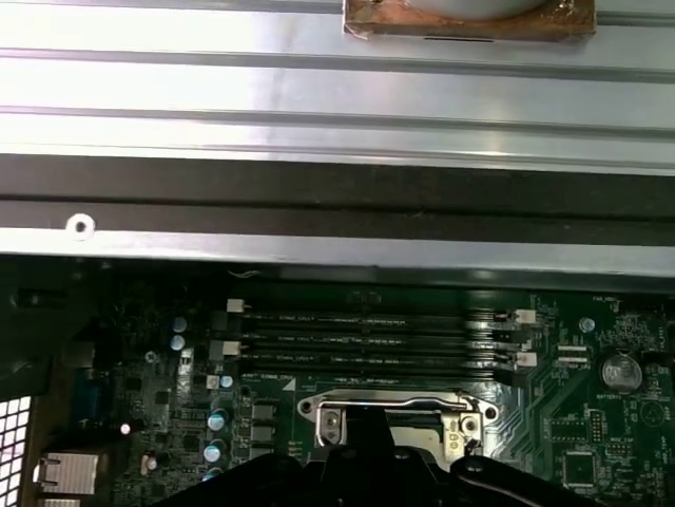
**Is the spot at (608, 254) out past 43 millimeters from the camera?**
yes

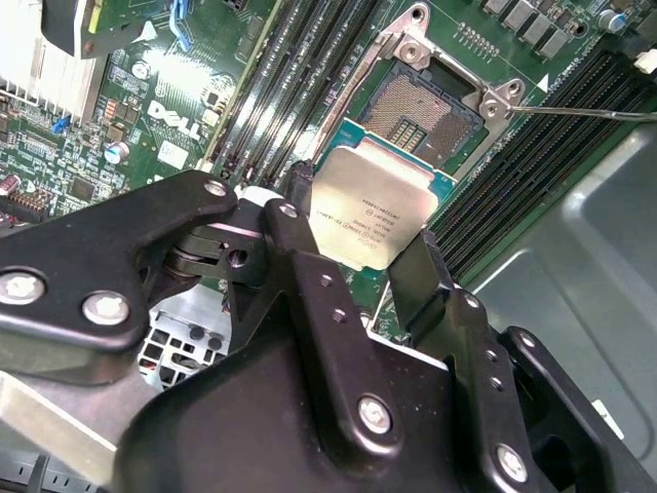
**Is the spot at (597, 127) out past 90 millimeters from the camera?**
yes

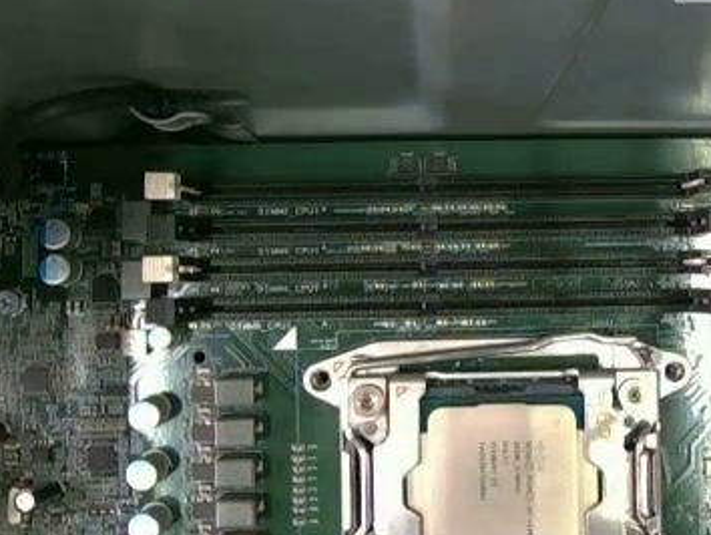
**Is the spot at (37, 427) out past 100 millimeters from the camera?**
yes

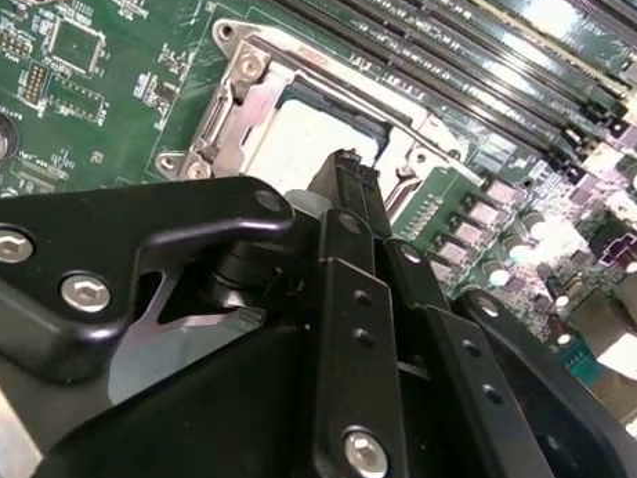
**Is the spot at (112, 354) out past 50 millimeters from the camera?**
yes

